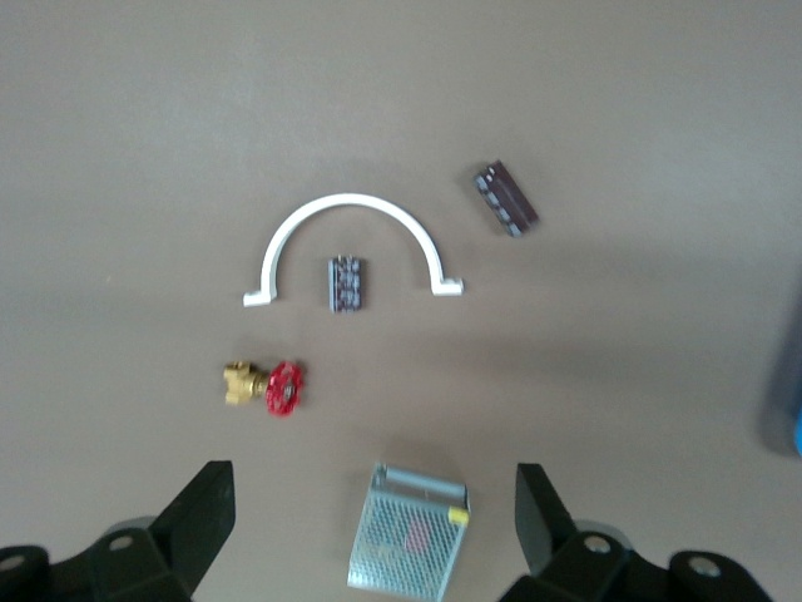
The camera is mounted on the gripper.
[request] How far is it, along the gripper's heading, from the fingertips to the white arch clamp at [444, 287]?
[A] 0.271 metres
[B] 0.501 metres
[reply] A
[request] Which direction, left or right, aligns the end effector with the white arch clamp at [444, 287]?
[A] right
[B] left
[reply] A
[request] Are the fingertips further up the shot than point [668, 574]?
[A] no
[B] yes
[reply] B
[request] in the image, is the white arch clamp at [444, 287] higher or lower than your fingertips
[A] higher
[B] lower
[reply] A
